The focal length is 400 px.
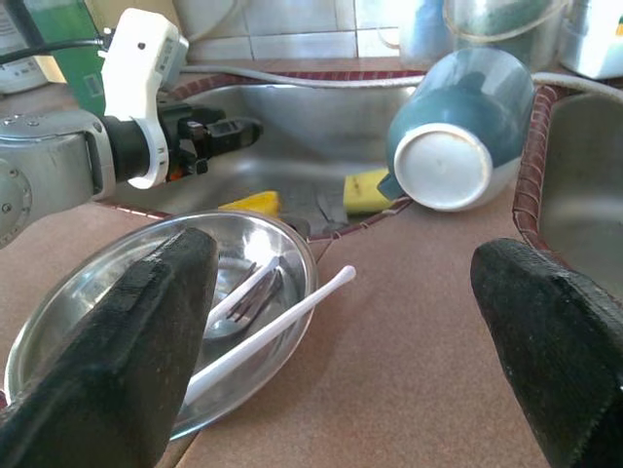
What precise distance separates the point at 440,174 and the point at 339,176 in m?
0.36

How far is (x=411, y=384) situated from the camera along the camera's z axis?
6.69 inches

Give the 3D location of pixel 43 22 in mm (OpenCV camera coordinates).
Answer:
(-312, -241, 454)

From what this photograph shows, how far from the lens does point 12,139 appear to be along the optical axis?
0.677 feet

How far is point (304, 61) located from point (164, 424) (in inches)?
23.40

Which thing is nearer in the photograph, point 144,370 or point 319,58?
point 144,370

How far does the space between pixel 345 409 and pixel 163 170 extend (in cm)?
20.7

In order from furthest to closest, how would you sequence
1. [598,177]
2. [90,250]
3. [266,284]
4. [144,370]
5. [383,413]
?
1. [598,177]
2. [90,250]
3. [266,284]
4. [383,413]
5. [144,370]

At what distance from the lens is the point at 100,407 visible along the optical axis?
0.05 meters

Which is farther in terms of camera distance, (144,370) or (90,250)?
(90,250)

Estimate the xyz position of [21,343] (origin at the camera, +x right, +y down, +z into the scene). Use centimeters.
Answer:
(-13.7, 5.3, 18.5)

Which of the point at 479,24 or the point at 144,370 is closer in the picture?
the point at 144,370

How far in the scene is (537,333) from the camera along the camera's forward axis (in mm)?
73

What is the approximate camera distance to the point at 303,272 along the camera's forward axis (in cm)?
20.4

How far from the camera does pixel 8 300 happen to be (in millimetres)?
262

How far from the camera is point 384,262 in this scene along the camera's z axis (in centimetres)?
23.1

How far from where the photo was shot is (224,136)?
0.31 m

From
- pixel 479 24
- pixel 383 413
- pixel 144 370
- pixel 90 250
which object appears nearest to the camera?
pixel 144 370

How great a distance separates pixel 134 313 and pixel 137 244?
0.627 ft

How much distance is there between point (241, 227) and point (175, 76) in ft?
0.41

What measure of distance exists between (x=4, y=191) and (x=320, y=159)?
1.440 ft

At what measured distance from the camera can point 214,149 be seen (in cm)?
31.3

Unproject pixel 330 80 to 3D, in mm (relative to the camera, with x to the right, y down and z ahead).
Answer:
(24, -196, 512)
